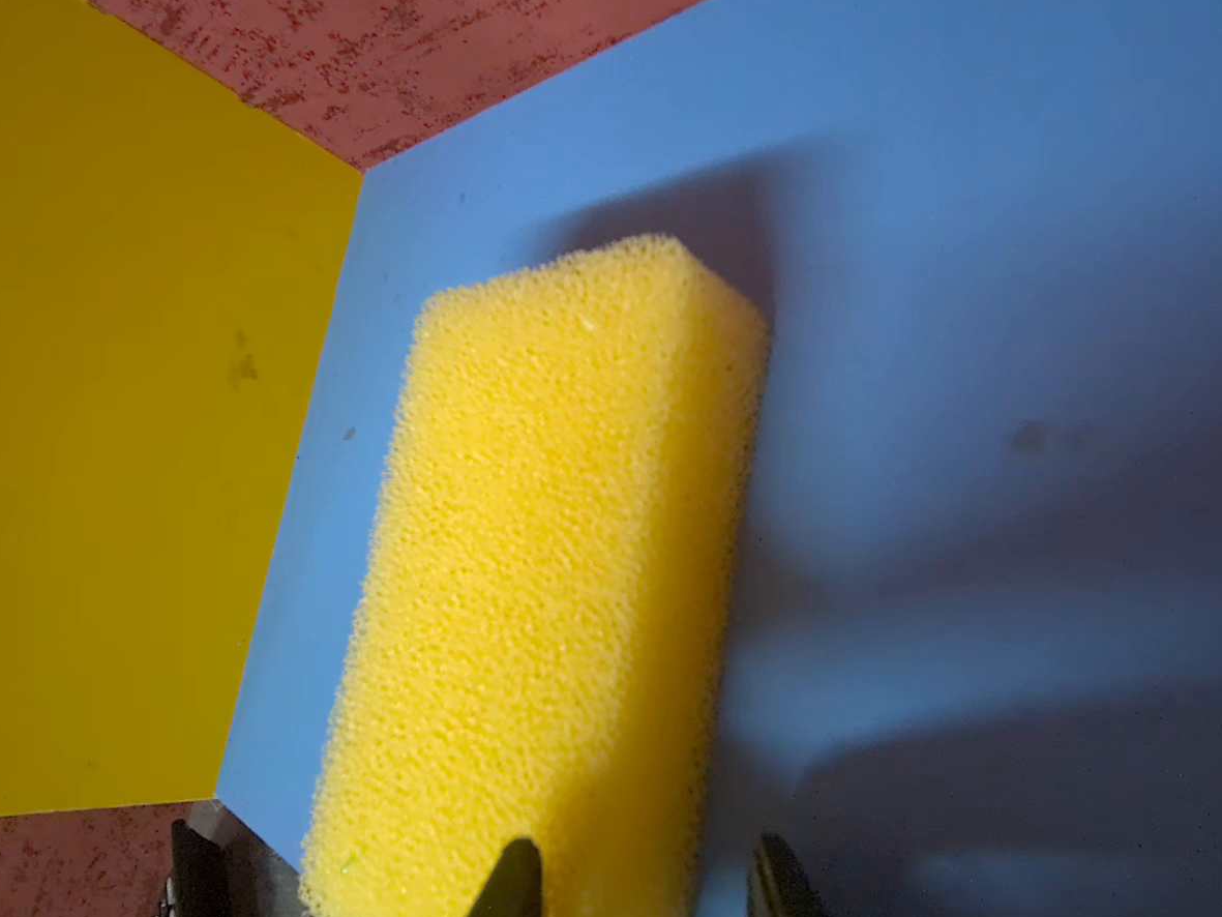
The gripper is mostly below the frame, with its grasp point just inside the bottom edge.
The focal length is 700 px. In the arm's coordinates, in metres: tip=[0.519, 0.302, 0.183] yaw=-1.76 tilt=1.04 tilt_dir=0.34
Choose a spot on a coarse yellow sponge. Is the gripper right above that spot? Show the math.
Coarse yellow sponge: pixel (546, 569)
Spot straight below the gripper: (624, 880)
Gap right in the image ≈ -0.006 m
Gap up in the image ≈ 0.040 m
Image right, in the arm's axes = (cos(yaw), sin(yaw)) = (cos(-1.76), sin(-1.76)) = (-0.188, -0.982)
Image up, in the arm's axes = (-sin(yaw), cos(yaw)) = (0.982, -0.188)
Move = gap right · image right + gap up · image up = -0.006 · (-0.188, -0.982) + 0.040 · (0.982, -0.188) = (0.040, -0.002) m
New position = tip + move = (0.519, 0.302) + (0.040, -0.002) = (0.559, 0.300) m
Length of the move = √(0.040² + (-0.002)²) = 0.040 m
Lined up (within 0.02 m)? 0.040 ≥ 0.02, so no
